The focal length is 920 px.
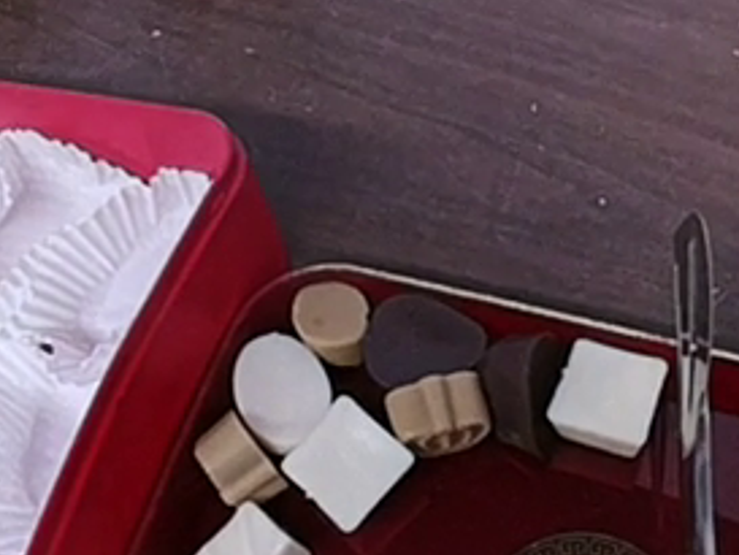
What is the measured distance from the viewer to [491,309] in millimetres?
262

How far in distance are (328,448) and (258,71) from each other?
0.578 feet

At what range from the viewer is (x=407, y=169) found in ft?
1.054

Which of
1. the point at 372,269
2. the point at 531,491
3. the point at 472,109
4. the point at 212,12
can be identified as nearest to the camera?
the point at 531,491

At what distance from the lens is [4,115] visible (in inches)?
12.49

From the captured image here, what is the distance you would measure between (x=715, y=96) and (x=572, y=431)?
15.1cm

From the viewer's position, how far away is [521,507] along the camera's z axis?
246 mm

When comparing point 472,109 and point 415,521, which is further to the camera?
point 472,109

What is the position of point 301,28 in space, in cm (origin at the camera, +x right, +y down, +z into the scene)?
(-3.0, -10.3, 37.2)

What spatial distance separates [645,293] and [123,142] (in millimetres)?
177

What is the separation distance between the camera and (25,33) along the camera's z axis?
408mm

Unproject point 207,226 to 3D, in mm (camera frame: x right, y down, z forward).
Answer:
(-45, -14, 251)

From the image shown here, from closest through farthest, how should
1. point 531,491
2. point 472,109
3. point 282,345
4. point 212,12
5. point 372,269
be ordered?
1. point 531,491
2. point 282,345
3. point 372,269
4. point 472,109
5. point 212,12

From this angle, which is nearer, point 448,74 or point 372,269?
point 372,269

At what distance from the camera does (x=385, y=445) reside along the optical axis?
0.244m

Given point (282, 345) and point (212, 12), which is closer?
point (282, 345)

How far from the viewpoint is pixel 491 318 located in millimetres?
263

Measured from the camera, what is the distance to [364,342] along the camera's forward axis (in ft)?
0.859

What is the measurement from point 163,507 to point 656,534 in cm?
13.7

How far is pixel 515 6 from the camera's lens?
14.13 inches

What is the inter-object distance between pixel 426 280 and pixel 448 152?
2.09 inches

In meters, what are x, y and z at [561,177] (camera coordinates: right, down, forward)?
(0.065, -0.035, 0.308)

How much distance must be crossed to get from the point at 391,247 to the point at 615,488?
11.0cm
